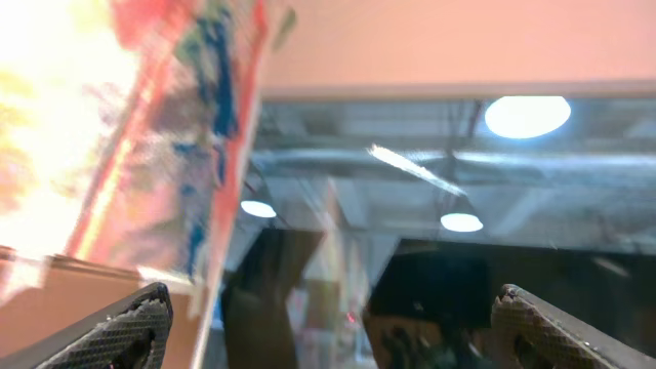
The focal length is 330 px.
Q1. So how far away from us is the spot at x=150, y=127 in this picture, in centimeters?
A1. 69.0 centimeters.

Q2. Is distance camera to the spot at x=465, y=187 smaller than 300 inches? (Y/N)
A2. Y.

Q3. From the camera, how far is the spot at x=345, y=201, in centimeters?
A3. 290.9 centimeters.

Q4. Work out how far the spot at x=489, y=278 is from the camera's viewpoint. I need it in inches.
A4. 32.4 inches.

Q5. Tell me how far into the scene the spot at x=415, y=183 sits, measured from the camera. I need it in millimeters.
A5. 2820 millimeters.

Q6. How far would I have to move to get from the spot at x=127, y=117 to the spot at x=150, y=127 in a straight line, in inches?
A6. 2.3 inches.

